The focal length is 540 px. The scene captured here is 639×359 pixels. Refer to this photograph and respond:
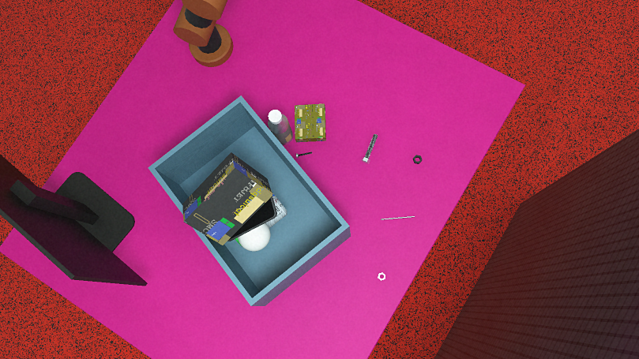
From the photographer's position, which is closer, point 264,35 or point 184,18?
point 184,18

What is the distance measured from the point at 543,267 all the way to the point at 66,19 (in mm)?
2312

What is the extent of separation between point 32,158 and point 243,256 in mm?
1559

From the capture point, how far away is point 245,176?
1.065 m

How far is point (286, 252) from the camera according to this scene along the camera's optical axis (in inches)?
50.60

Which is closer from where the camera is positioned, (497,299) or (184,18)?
(184,18)

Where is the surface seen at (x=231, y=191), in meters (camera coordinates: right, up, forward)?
(-0.175, -0.024, 1.075)

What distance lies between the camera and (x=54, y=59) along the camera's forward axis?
247.8 cm

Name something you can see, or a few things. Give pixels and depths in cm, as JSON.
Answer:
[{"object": "bolt", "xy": [369, 151], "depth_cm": 131.5}, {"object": "bottle", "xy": [280, 127], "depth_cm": 123.6}, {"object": "box", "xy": [310, 123], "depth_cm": 132.8}]

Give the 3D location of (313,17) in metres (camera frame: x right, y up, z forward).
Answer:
(-0.017, 0.425, 1.423)

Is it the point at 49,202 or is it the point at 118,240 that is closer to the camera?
the point at 49,202

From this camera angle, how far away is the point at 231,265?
1.172m

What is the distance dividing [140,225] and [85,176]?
19.4 cm

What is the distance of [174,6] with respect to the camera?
1.461 m

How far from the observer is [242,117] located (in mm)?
1275

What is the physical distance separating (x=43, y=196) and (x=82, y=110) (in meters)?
1.433

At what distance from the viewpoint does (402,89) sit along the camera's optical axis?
53.54 inches

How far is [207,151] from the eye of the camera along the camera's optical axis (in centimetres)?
129.3
